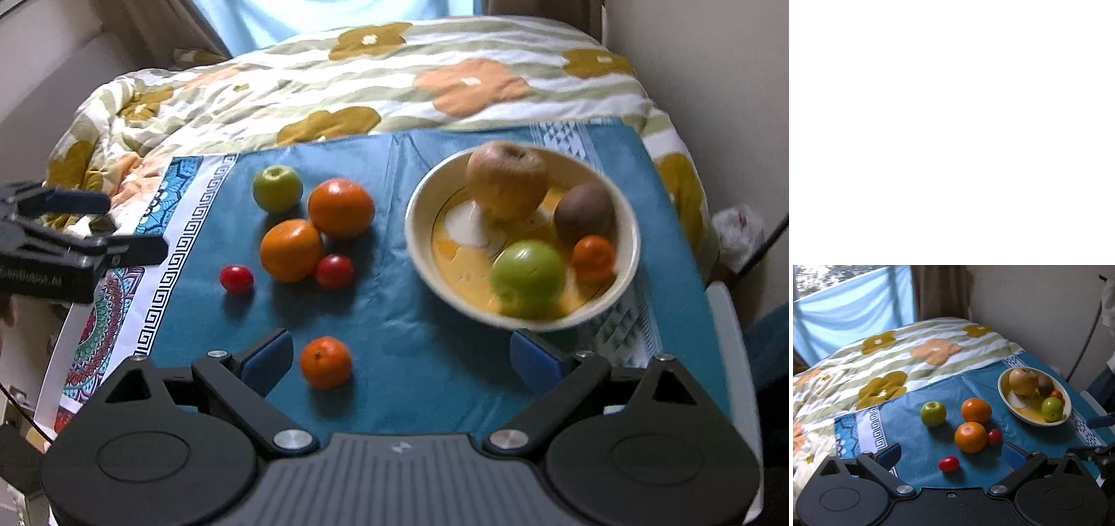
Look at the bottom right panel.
camera-to-spot at x=1079, y=435 distance: 291 mm
line length the spot at x=876, y=286 to the green apple at x=933, y=413: 1416 mm
the blue cloth at x=916, y=430 z-depth: 317 mm
camera range to the spot at x=917, y=332: 1060 mm
the green apple at x=933, y=413 distance from lens: 296 mm
the blue cloth at x=916, y=430–the spot at x=1079, y=435 distance: 386 mm
distance from the spot at x=1037, y=373 to the spot at x=1011, y=479: 419 mm
